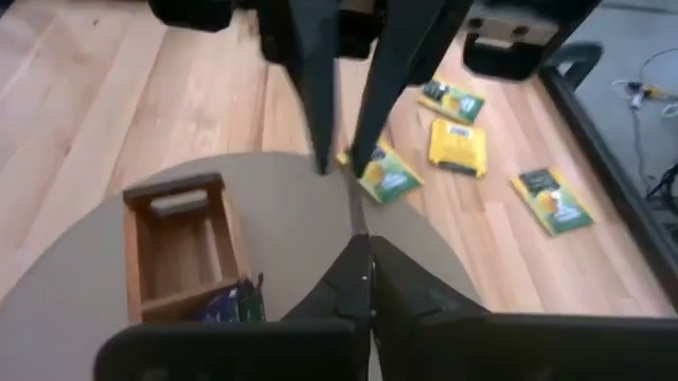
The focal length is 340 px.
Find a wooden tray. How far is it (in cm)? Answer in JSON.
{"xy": [184, 255], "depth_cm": 27.9}
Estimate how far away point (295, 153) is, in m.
0.360
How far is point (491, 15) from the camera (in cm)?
14.2
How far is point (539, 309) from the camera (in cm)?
30.1
